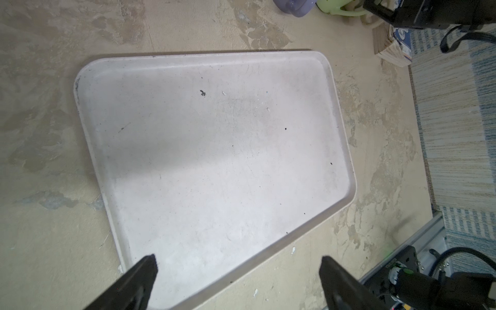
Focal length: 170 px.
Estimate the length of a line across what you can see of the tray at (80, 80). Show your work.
True span: about 27.2 cm
Opposite edges: (195, 54), (253, 268)
Apparent span = sqrt((253 - 195)^2 + (268 - 54)^2) = 222 px
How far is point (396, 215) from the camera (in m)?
0.411
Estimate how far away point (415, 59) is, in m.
0.525
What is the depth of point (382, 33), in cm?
41.2
